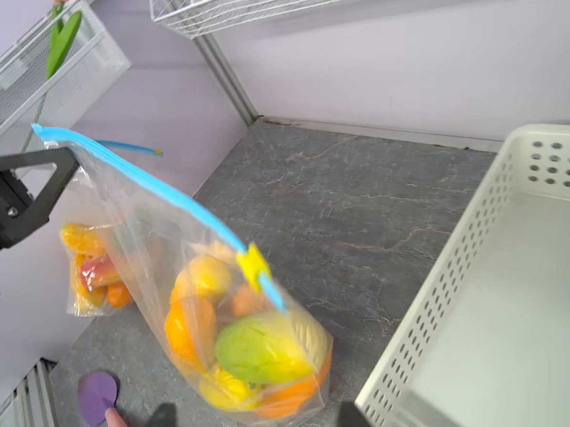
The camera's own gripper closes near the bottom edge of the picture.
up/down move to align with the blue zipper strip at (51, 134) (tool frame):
Up: 47 mm.
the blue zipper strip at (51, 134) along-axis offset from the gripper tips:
186 mm.
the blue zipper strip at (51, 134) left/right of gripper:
Left.
